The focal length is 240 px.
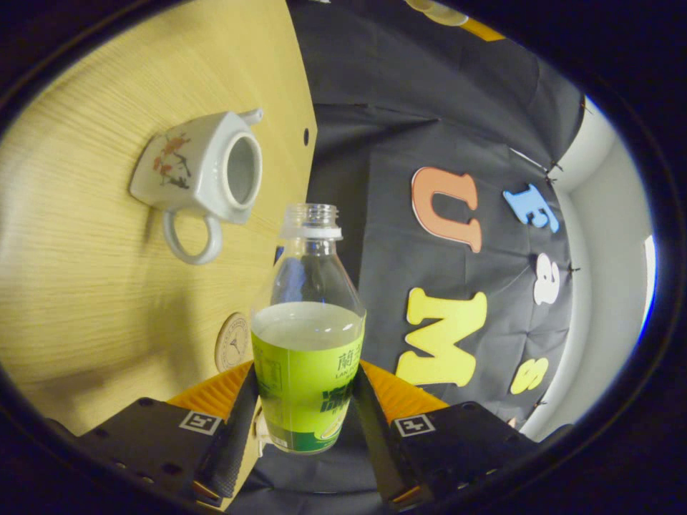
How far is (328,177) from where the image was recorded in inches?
28.09

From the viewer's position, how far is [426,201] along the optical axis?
74.0 centimetres

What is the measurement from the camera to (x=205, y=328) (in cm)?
20.6

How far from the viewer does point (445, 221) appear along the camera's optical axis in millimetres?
738

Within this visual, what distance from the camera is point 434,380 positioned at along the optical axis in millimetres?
608

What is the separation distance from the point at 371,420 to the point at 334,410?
3.6 centimetres

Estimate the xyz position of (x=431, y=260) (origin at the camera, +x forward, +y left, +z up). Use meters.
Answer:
(0.704, -0.287, -0.008)

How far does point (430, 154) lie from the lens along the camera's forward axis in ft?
2.55

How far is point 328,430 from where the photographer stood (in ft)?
0.35

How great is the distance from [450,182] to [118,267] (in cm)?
94.7

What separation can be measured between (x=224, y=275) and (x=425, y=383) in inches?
27.88

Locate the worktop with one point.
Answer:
(65, 285)

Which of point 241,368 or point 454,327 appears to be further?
point 454,327

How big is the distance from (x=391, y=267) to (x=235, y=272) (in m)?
0.50

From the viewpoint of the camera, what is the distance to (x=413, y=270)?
68.8 cm

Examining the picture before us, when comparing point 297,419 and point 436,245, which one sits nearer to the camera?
point 297,419

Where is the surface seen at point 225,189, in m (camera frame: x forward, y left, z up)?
(0.090, 0.053, 0.036)

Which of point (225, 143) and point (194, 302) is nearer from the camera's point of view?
point (225, 143)

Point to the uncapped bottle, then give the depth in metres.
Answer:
(308,336), 0.092 metres
